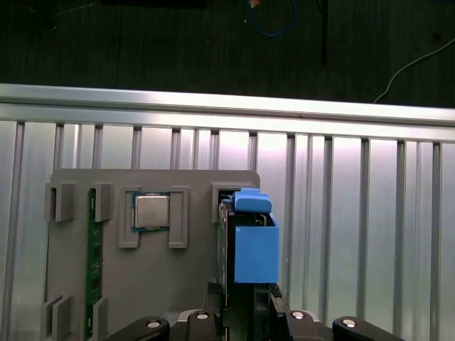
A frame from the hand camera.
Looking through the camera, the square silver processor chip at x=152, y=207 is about 10 inches away.
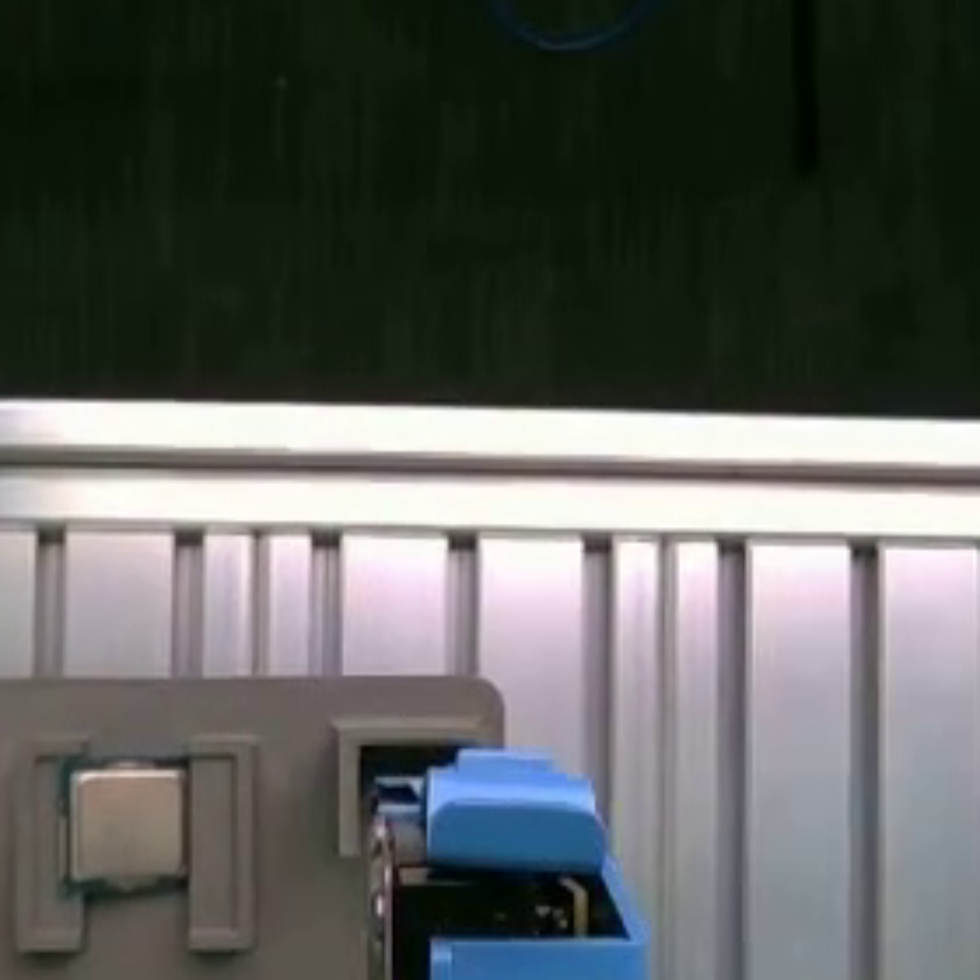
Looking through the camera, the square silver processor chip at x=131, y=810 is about 15 inches away.
